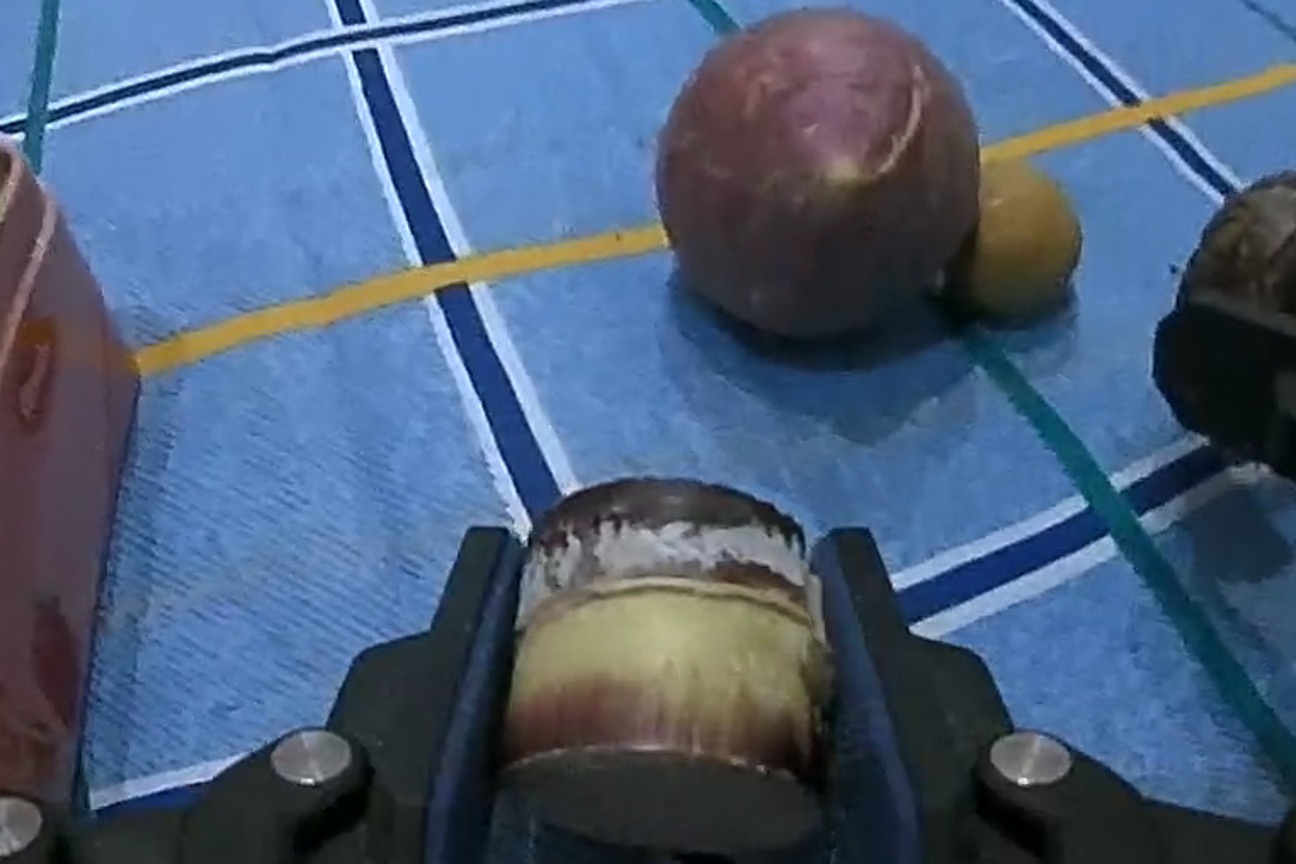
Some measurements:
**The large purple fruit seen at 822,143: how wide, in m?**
0.049 m or so.

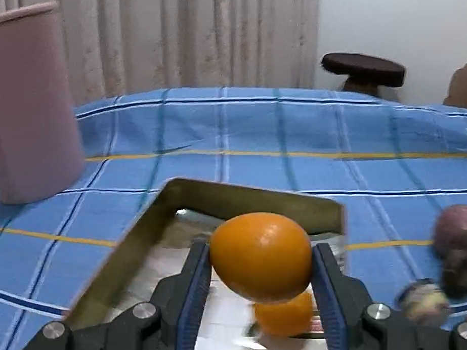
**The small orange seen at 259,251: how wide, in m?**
0.036 m or so.

